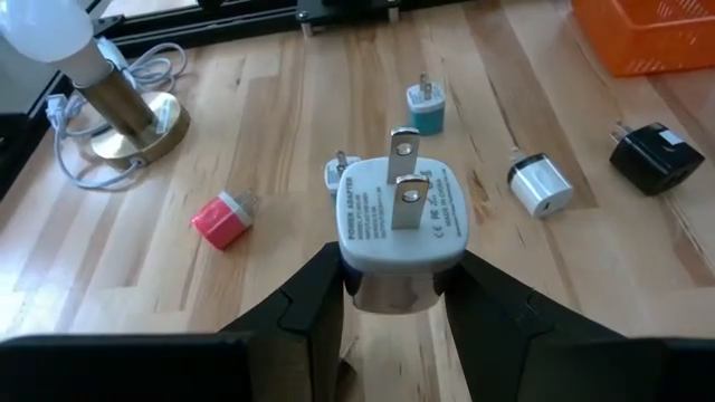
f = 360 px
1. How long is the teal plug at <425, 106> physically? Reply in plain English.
My estimate is 1.9 inches.
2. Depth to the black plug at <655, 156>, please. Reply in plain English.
9.5 inches from the camera.
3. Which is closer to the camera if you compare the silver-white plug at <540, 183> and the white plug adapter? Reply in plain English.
It's the white plug adapter.
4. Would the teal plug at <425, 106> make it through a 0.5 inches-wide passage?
no
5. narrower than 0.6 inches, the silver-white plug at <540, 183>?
no
